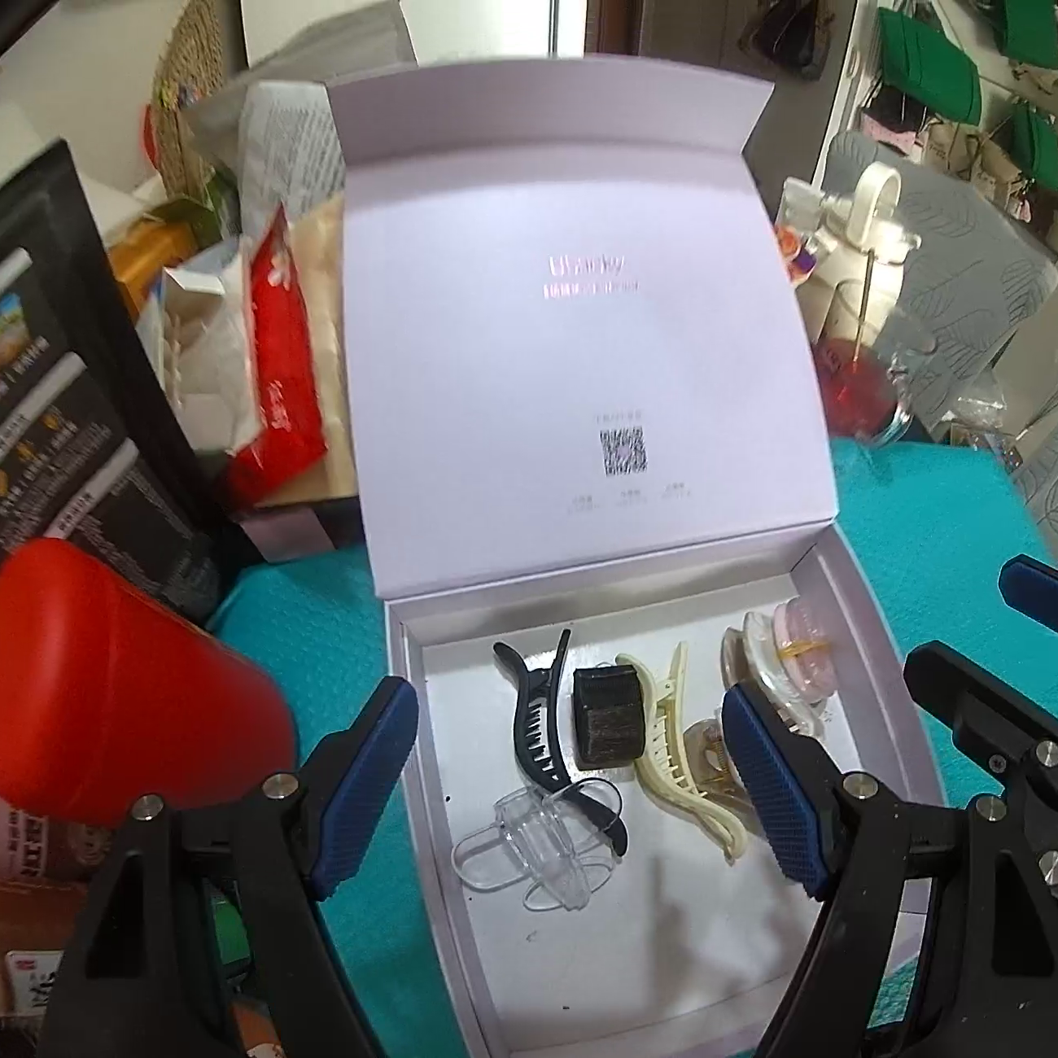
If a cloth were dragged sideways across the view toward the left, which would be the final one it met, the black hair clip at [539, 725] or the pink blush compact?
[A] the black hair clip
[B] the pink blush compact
A
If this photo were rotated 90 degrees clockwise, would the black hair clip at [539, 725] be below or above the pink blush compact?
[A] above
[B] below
A
